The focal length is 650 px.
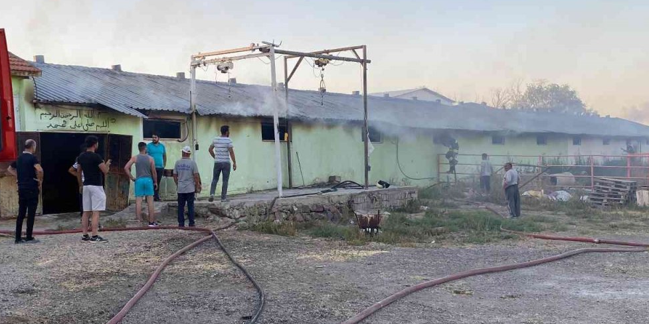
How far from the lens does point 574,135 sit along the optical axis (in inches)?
1266

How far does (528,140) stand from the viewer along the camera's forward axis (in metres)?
30.0

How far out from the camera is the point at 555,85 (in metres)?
68.0

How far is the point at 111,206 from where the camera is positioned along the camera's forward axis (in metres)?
13.7

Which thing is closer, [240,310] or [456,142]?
[240,310]

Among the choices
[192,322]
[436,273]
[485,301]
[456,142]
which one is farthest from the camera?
[456,142]

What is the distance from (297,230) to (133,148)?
483 cm

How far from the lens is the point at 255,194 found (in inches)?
600

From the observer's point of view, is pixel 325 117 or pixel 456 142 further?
pixel 456 142

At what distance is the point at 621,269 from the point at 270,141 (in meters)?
11.2

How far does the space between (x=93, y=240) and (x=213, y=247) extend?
6.16 ft

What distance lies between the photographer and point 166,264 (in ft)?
24.5

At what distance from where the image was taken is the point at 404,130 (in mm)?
22989

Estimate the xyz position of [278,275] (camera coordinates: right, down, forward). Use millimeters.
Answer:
(-525, 1285, 7235)

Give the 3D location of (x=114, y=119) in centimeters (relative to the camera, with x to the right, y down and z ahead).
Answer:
(-465, -95, 1412)

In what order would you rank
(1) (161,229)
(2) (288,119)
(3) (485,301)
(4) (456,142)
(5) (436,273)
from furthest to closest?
(4) (456,142)
(2) (288,119)
(1) (161,229)
(5) (436,273)
(3) (485,301)

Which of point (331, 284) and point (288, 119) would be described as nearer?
point (331, 284)

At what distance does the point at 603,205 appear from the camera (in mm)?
17220

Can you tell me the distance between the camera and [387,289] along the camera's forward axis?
6.57 m

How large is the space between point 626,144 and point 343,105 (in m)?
22.4

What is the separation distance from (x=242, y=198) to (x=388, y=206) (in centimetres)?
394

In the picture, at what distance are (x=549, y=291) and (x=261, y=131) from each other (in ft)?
38.9

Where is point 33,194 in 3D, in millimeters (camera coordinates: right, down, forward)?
(-4208, 473, 9119)
